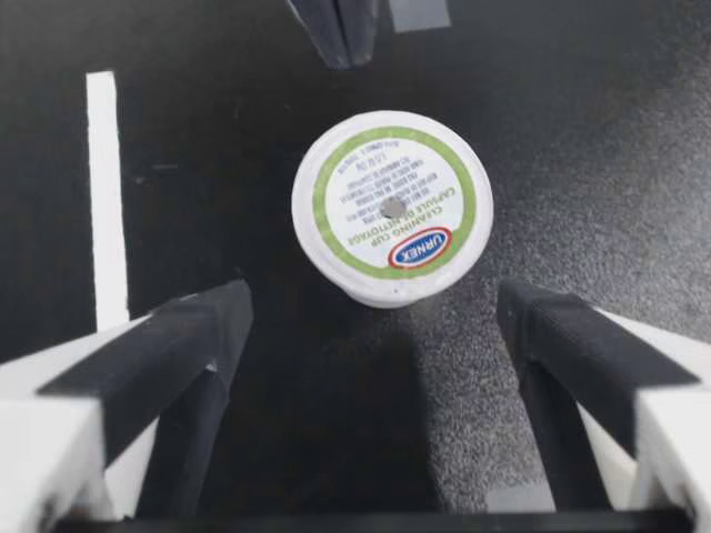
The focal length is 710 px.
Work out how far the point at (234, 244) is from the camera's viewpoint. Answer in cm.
around 19.3 centimeters
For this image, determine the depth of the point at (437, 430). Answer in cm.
around 18.5 centimeters
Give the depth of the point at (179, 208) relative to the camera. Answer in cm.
around 19.4 centimeters
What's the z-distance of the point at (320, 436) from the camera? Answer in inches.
around 7.3 inches
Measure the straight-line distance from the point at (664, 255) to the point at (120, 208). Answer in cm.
around 15.1 centimeters
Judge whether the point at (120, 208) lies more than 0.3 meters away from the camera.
nope
